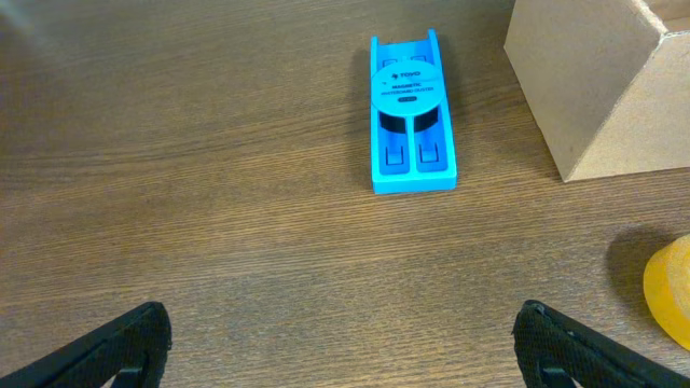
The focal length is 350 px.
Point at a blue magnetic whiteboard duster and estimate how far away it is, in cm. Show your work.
Position in the image: (413, 147)
Edges: (371, 114), (448, 108)
Span in pixels = sqrt((448 - 371)^2 + (114 - 108)^2) = 77 px
Actual span ≈ 5.0 cm
Depth = focal length * actual span / span in pixels = 350 * 5.0 / 77 = 22.7 cm
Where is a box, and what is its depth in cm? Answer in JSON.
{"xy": [597, 52], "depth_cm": 16.5}
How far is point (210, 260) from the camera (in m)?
0.230
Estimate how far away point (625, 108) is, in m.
0.160
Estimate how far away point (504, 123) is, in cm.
24.6
